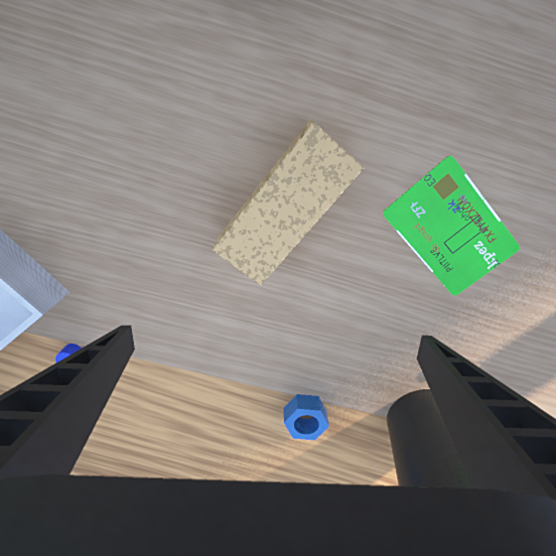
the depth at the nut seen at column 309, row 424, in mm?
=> 313 millimeters
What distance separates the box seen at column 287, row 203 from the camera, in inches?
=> 8.4 inches
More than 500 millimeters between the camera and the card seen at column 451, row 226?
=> Nope
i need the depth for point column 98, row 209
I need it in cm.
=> 24.7 centimeters
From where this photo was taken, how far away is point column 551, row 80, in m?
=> 0.213 meters
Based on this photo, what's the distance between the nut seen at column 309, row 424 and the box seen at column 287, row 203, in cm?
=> 19.5 centimeters
